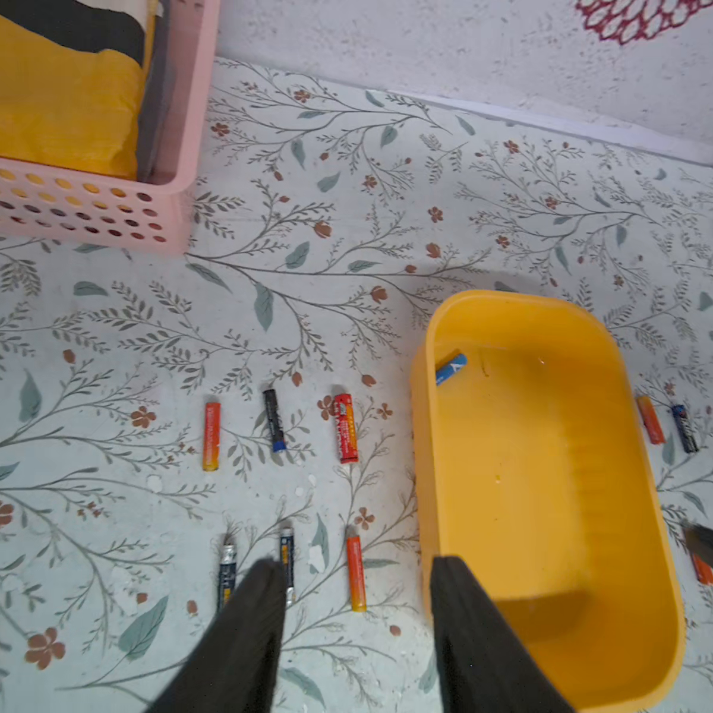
How far must the end effector move forward until its tips are level with the box near 539,476? [cm]

18 centimetres

What lateral offset separates the box near 539,476 from the gripper's fingertips? [cm]

right by 14 centimetres

